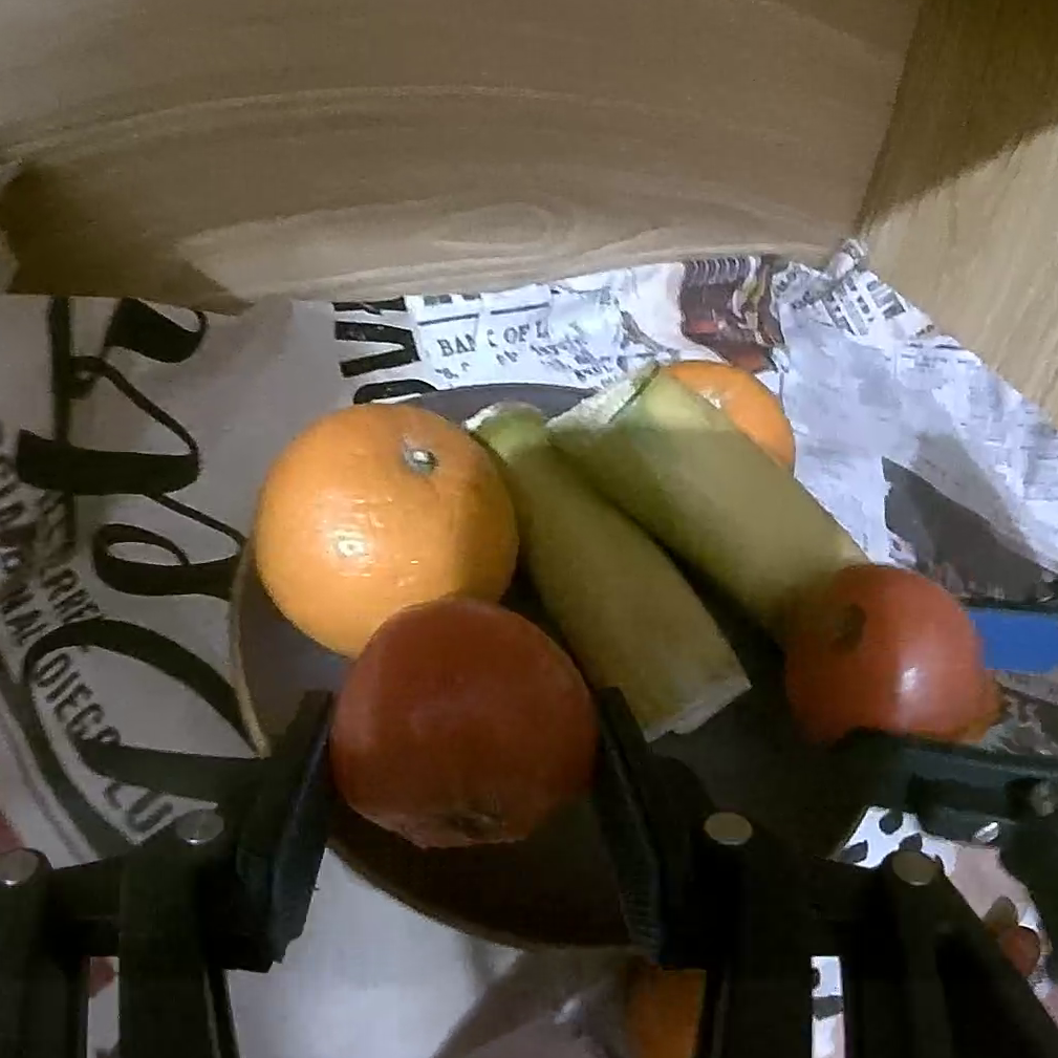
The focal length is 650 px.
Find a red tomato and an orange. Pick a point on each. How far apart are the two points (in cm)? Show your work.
Red tomato: pixel (882, 652), depth ≈ 10.9 cm
Orange: pixel (387, 511), depth ≈ 13.8 cm
Difference in the image plane ≈ 10.5 cm
Depth difference = 13.8 − 10.9 = 2.9 cm
Distance = √(difference in the image plane² + depth difference²) = √(10.5² + 2.9²) = 10.9 cm
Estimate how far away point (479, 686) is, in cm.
9.4
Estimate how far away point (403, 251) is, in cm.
27.2
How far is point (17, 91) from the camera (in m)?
0.144
